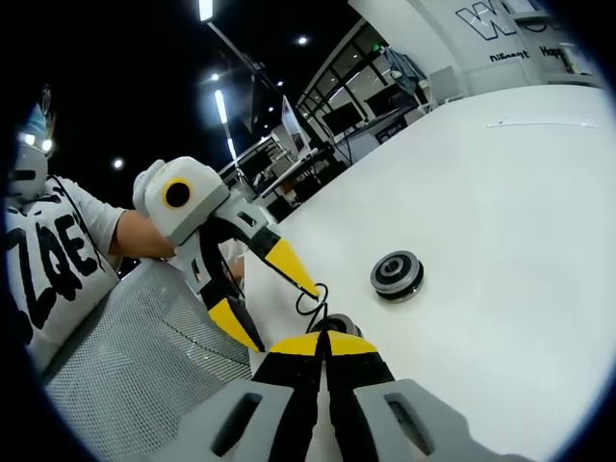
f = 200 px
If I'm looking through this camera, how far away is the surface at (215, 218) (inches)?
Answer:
6.9
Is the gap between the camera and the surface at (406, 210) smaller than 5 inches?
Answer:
No.
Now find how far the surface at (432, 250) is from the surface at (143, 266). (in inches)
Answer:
15.4
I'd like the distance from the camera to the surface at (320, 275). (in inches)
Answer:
9.8
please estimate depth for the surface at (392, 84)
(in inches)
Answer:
91.2
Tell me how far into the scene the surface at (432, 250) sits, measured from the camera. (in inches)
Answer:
6.3
